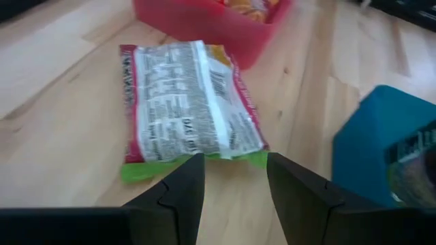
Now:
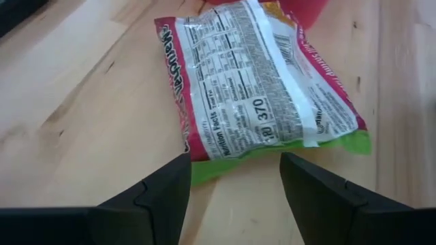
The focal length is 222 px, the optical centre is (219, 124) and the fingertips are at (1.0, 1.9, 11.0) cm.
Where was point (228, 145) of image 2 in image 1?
[160, 151]
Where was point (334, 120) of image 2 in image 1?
[245, 140]
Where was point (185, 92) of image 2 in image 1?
[133, 108]
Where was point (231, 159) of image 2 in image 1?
[162, 163]
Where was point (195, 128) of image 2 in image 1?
[136, 136]
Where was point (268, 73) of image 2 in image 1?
[199, 101]
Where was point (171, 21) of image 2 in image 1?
[132, 49]
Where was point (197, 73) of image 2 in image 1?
[145, 94]
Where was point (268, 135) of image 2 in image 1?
[192, 146]
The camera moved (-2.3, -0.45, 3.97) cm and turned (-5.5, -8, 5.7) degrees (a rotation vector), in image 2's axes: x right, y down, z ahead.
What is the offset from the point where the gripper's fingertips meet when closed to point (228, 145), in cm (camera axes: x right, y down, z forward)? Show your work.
Match in image 1: (160, 151)
Lens distortion: small
With the camera's turn undone = (160, 151) rotated by (5.5, 8, -5.7) degrees = (194, 133)
Shift in x = 194 - 228 = -34 px
Pixels from centre = 194 - 219 = -25 px
Depth = (focal length * move right - pixels from centre * move ahead) / shift = (222 * (-2.3) - (-25) * 3.97) / (-34) = (-510.6 - (-99.25)) / (-34) = -411.35 / (-34) = 12.1 cm
Right of the camera = (x - centre x) * depth / focal length = (228 - 219) * 12.1 / 222 = 0.5 cm
Down from the camera = (y - centre y) * depth / focal length = (145 - 124) * 12.1 / 222 = 1.1 cm
Offset = (right, down, depth) - fingertips = (0.5, 1.1, 12.1) - (1.0, 1.9, 11.0) = (-0.5, -0.8, 1.1) cm
Would the fingertips close on that exact spot? maybe
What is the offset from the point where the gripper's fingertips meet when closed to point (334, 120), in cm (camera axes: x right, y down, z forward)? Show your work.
Match in image 1: (245, 140)
Lens distortion: small
With the camera's turn undone = (245, 140) rotated by (5.5, 8, -5.7) degrees = (277, 115)
Shift in x = 277 - 334 = -57 px
Pixels from centre = 277 - 219 = 58 px
Depth = (focal length * move right - pixels from centre * move ahead) / shift = (222 * (-2.3) - 58 * 3.97) / (-57) = (-510.6 - 230.26) / (-57) = -740.86 / (-57) = 13.0 cm
Right of the camera = (x - centre x) * depth / focal length = (334 - 219) * 13.0 / 222 = 6.7 cm
Down from the camera = (y - centre y) * depth / focal length = (120 - 124) * 13.0 / 222 = -0.2 cm
Offset = (right, down, depth) - fingertips = (6.7, -0.2, 13.0) - (1.0, 1.9, 11.0) = (5.7, -2.1, 2.0) cm
Would the fingertips close on that exact spot? no
